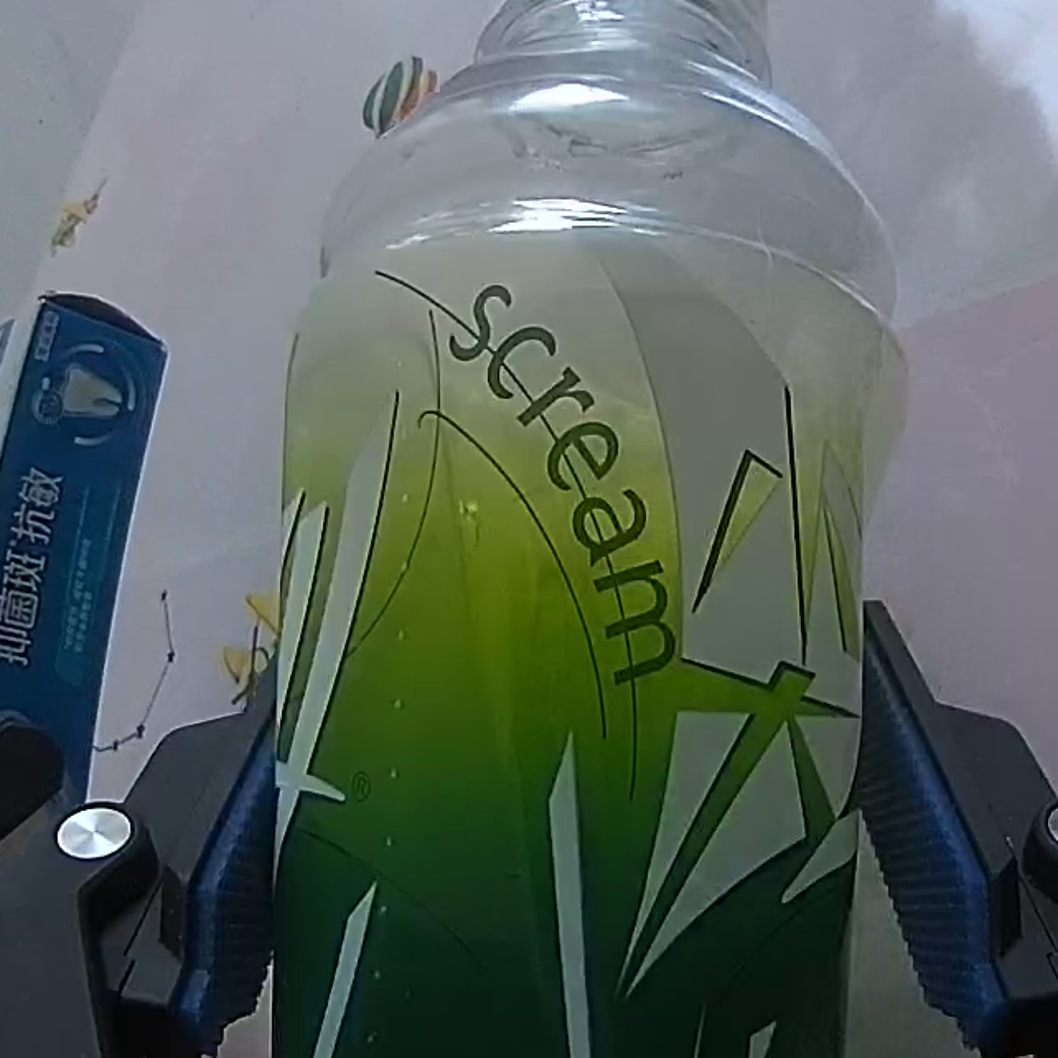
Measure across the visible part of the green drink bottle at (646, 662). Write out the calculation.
Physical size ≈ 5.5 cm
Edges: (279, 641), (858, 675)
Apparent size = √((858 - 279)² + (675 - 641)²) = 580 px
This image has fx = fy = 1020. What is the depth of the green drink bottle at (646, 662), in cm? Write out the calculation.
Distance from the camera = focal length · physical size / apparent size = 1020 · 5.5 / 580 = 9.7 cm
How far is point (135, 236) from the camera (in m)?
0.443
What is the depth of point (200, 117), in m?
0.457
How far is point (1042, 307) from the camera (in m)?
0.156
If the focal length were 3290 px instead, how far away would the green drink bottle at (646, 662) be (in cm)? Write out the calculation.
Distance from the camera = focal length · physical size / apparent size = 3290 · 5.5 / 580 = 31.2 cm
